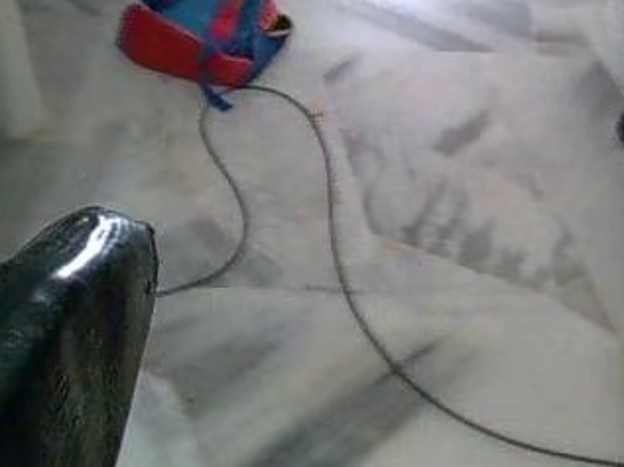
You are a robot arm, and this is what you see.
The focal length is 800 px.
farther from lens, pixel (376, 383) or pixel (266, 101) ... pixel (266, 101)
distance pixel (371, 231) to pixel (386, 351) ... 194mm
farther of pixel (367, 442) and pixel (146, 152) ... pixel (146, 152)
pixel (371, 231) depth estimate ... 1084mm
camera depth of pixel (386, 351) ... 954mm
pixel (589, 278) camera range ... 1046mm
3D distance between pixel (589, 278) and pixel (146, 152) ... 644mm
